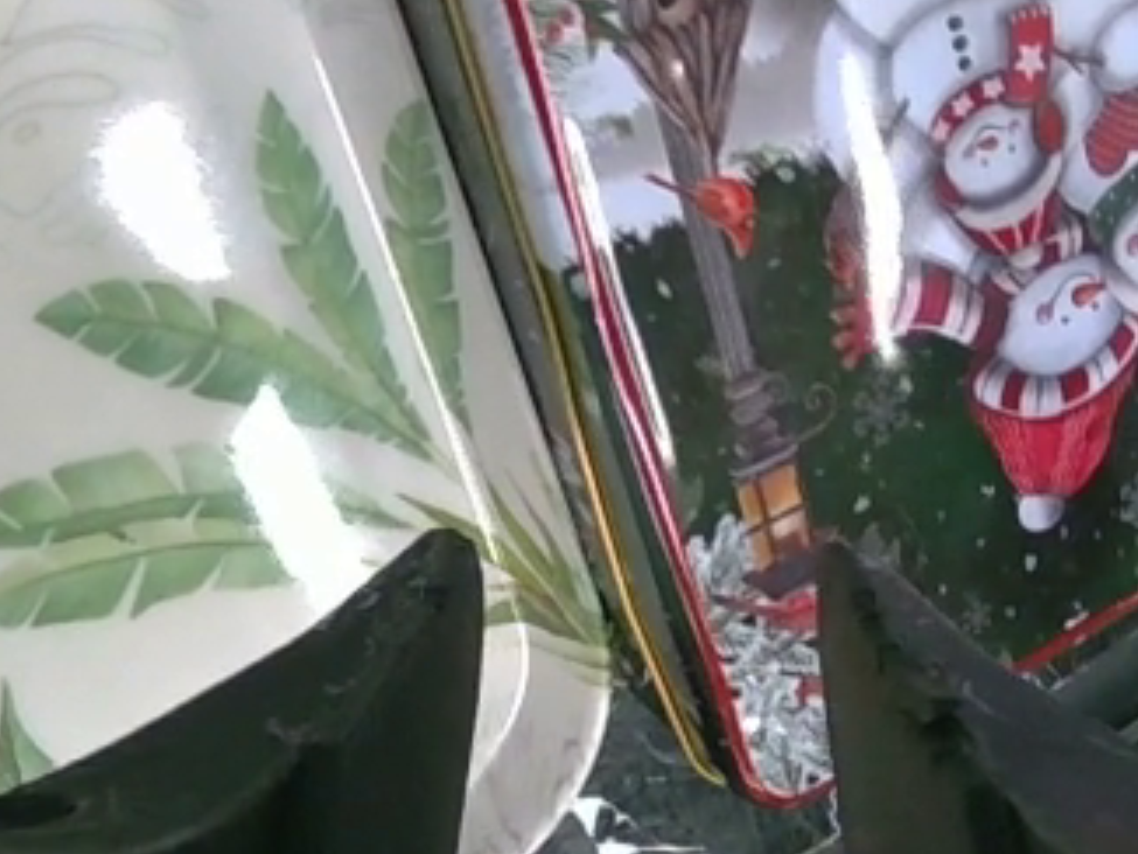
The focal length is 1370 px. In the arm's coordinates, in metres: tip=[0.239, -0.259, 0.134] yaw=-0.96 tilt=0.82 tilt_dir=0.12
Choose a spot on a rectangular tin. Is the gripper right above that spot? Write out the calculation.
Rectangular tin: at (891, 50)
Going straight down, the gripper lands at: (379, 404)
Error right in the image ~ 0.068 m
Error up in the image ~ 0.062 m
Image right, in the arm's axes = (cos(yaw), sin(yaw)) = (cos(-0.96), sin(-0.96)) = (0.574, -0.819)
Image up, in the arm's axes = (-sin(yaw), cos(yaw)) = (0.819, 0.574)
Move = error right * image right + error up * image up = 0.068 * (0.574, -0.819) + 0.062 * (0.819, 0.574) = (0.090, -0.020) m
Target = tip + move = (0.239, -0.259) + (0.090, -0.020) = (0.329, -0.279) m
Length of the move = sqrt(0.090**2 + (-0.020)**2) = 0.092 m
Lined up (within 0.02 m)? 0.092 >= 0.02, so no
